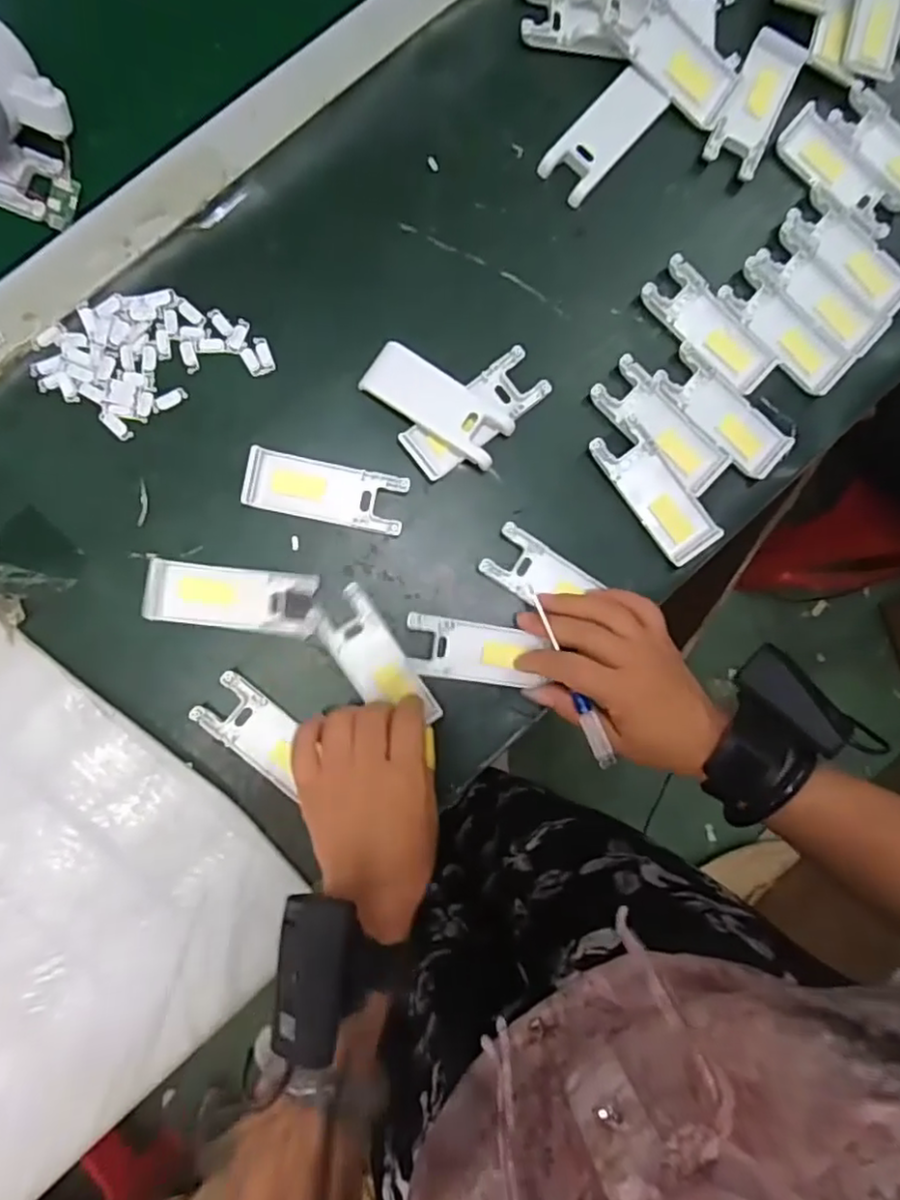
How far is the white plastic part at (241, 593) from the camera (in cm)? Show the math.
Edges: (145, 588), (315, 608)
Real span ≈ 11.4 cm
Apparent span = √((315 - 145)² + (608 - 588)²) = 171 px
Focal length ≈ 650 px
Distance from the camera = focal length × real span / apparent span = 650 × 11.4 / 171 = 43.3 cm
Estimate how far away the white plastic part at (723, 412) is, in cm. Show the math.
Edges: (658, 372), (770, 472)
Real span ≈ 10.7 cm
Apparent span = √((770 - 658)² + (472 - 372)²) = 150 px
Distance from the camera = focal length × real span / apparent span = 650 × 10.7 / 150 = 46.4 cm
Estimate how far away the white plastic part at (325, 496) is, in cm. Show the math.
Edges: (247, 458), (408, 492)
Real span ≈ 11.0 cm
Apparent span = √((408 - 247)² + (492 - 458)²) = 165 px
Distance from the camera = focal length × real span / apparent span = 650 × 11.0 / 165 = 43.3 cm
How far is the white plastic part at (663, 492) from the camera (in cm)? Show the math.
Edges: (599, 437), (696, 556)
Real span ≈ 10.7 cm
Apparent span = √((696 - 599)² + (556 - 437)²) = 154 px
Distance from the camera = focal length × real span / apparent span = 650 × 10.7 / 154 = 45.2 cm
